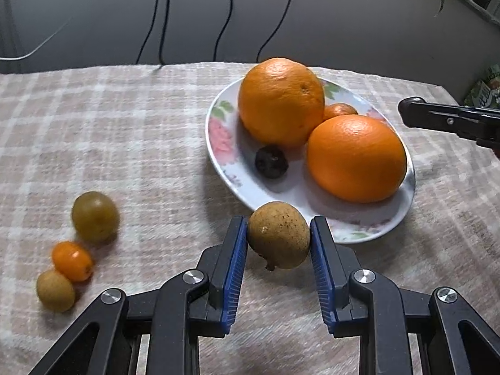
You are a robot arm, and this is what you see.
the small orange kumquat depth (from camera) (millimetres)	117
the floral plate depth value (millimetres)	206
camera depth of the checked cloth (millimetres)	190
the dark wrinkled fruit near 271,161 physical width (millimetres)	23
d(the floral plate near 222,125, the dark wrinkled fruit near 271,161) (millimetres)	47
greater camera distance (the dark wrinkled fruit near 271,161, the brown speckled fruit near 279,231)	dark wrinkled fruit
the brown speckled fruit near 279,231 width (real) (millimetres)	24
